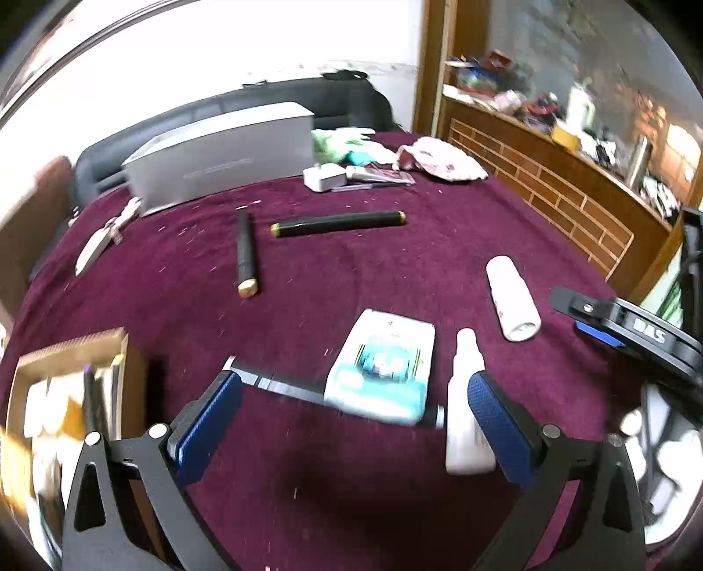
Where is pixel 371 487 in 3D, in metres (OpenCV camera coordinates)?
(0.011, 0.110, 0.128)

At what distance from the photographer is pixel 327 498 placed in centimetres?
12.2

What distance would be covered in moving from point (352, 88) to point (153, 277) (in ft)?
4.60

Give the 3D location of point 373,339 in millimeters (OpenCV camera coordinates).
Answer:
(13, 26, 166)

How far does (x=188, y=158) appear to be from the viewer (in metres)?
0.28

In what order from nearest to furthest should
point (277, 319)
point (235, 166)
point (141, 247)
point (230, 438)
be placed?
1. point (230, 438)
2. point (277, 319)
3. point (141, 247)
4. point (235, 166)

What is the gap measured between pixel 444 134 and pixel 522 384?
1343 millimetres

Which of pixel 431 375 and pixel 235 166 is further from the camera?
pixel 235 166

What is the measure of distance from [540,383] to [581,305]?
0.07 metres

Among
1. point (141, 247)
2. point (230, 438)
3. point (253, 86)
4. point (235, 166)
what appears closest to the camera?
point (230, 438)

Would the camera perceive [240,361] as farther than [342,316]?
No

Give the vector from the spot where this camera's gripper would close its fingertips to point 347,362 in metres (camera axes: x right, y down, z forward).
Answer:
(-0.003, 0.002, 0.021)

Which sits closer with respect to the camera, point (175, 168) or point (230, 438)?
point (230, 438)

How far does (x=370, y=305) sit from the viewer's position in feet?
0.71

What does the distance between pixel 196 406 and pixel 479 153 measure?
1.22 m

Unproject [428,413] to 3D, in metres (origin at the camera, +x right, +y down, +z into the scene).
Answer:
(0.046, 0.070, 0.149)

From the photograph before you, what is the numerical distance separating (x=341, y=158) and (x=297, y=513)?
0.45 m

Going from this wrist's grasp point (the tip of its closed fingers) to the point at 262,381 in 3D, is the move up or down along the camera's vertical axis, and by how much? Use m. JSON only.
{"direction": "down", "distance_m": 0.021}

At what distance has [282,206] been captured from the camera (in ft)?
1.04

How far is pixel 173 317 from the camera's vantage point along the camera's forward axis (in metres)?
0.20

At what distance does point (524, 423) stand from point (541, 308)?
0.675ft

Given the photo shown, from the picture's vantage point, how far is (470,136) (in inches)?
37.13

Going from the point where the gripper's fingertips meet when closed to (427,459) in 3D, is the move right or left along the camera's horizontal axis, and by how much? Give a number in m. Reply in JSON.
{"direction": "right", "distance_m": 0.046}

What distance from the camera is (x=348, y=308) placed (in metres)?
0.21

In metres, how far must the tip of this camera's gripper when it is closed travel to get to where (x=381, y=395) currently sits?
0.03

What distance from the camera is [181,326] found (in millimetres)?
195

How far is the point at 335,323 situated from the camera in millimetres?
205
